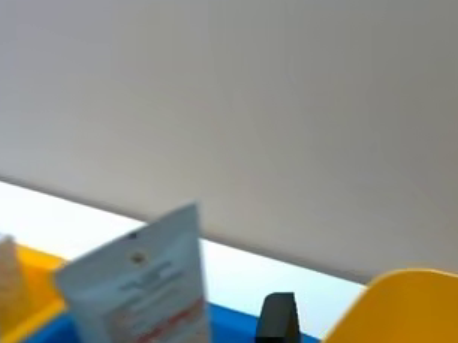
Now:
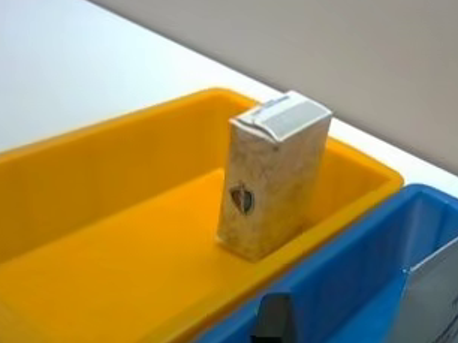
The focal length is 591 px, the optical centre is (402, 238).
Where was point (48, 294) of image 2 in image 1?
out of view
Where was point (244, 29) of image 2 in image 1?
[13, 146]
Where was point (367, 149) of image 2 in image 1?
hidden
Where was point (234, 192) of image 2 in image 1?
out of view
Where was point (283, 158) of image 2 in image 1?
out of view
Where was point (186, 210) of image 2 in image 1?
out of view
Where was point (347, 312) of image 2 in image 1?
out of view
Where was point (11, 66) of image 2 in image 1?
out of view
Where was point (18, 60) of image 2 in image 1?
out of view
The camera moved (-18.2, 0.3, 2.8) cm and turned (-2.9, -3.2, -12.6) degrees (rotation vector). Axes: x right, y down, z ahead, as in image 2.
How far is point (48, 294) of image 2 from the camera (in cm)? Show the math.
In image 1: out of view, so can't triangulate
Estimated depth ≈ 33.0 cm
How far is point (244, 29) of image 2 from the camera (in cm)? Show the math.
In image 1: (13, 146)
Lens distortion: too large to triangulate
Estimated depth ≈ 61.1 cm
